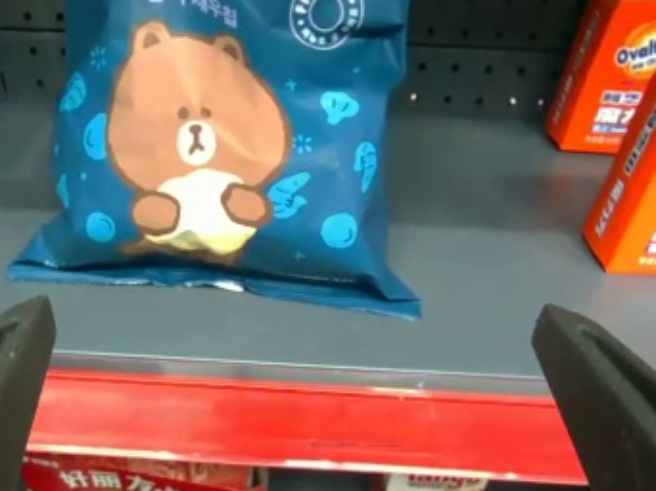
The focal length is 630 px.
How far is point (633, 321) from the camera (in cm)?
29.4
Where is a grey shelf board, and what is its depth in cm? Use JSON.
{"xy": [493, 194], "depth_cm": 37.5}
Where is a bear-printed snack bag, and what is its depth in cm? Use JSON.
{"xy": [221, 140], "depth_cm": 25.3}
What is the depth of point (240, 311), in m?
0.291
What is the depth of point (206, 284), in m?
0.299
